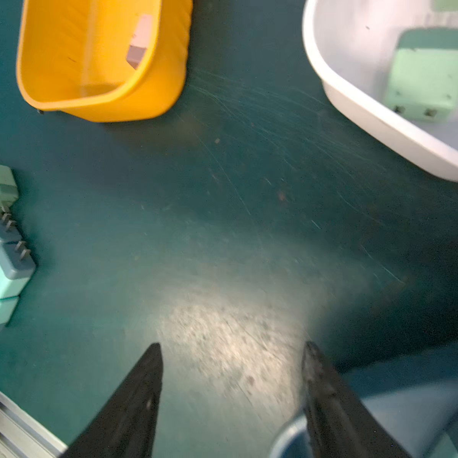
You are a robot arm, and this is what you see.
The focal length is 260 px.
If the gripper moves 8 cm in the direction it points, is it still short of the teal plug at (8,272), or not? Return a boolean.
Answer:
True
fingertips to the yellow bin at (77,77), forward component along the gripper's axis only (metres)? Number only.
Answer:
0.270
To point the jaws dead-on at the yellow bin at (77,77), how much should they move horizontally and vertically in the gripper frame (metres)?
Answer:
left: 0.179, up: 0.091
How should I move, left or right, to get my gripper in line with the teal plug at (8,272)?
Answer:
left
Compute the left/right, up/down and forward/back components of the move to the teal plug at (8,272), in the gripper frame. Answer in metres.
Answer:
left: 0.254, down: 0.095, forward: 0.172
